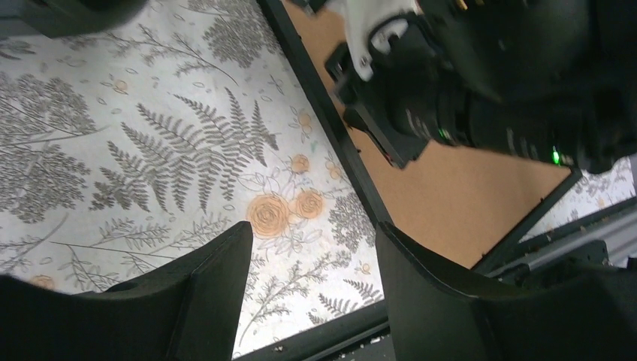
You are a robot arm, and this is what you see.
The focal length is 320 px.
**How far is the plain brown fibreboard backing board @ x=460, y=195 from my fingertips? Roughly is fine.**
286 millimeters

